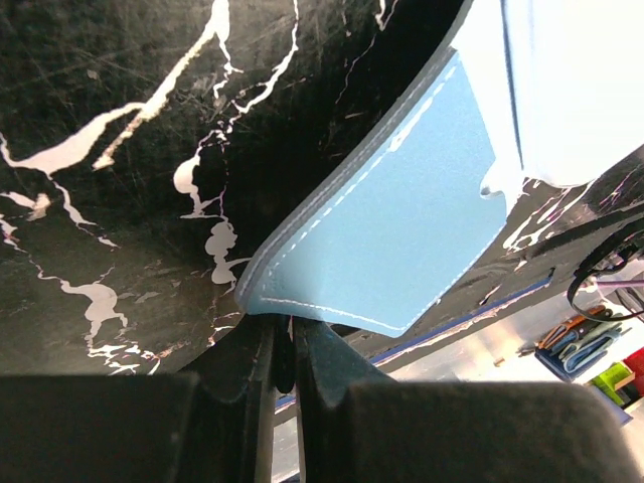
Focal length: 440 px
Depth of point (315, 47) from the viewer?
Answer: About 0.079 meters
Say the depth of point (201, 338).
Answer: About 0.148 meters
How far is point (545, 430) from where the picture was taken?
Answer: About 0.032 meters
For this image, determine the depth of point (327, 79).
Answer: About 0.086 meters
